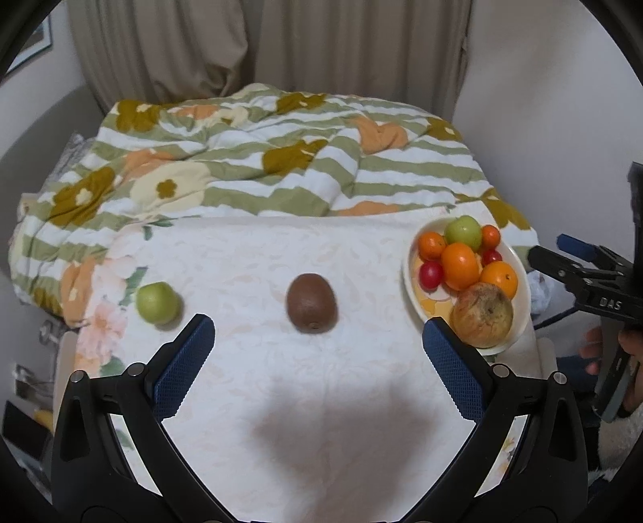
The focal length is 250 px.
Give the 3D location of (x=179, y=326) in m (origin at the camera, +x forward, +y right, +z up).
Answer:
(0.250, -0.169, -0.096)

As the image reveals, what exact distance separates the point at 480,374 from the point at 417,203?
0.572 m

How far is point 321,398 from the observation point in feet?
0.707

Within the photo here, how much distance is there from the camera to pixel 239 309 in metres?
0.269

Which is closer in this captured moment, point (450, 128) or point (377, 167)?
point (377, 167)

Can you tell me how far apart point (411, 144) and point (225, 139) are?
26.14 inches

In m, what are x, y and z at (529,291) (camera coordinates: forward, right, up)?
(0.246, 0.286, -0.063)

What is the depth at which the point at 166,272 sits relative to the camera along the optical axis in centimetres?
29.1

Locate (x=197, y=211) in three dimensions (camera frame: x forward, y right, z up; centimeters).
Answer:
(60.0, -32.8, 9.1)

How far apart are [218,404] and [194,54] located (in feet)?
4.527

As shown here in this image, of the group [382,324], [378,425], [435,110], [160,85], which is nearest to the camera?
[378,425]

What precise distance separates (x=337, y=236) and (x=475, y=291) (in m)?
0.190

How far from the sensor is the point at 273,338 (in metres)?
0.251

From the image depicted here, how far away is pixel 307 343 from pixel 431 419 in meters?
0.163

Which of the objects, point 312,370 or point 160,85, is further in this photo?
point 160,85

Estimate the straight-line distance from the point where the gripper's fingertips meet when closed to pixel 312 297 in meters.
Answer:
0.112

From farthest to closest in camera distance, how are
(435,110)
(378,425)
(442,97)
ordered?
(435,110) → (442,97) → (378,425)

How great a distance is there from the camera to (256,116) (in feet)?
2.931

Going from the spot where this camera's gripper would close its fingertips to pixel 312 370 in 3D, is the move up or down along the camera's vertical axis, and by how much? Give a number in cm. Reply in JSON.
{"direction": "down", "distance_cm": 9.4}

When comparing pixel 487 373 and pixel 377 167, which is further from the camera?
pixel 377 167

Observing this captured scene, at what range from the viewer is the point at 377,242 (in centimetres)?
33.1

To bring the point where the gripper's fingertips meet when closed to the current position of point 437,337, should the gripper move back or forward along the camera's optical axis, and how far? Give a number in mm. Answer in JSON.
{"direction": "back", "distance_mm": 38}

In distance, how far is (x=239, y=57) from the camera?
86.1 cm

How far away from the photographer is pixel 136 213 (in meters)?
0.598

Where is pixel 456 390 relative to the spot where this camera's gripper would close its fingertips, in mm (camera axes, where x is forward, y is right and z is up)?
(-60, 51, -19)

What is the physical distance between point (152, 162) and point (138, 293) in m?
0.680

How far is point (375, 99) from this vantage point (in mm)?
1069
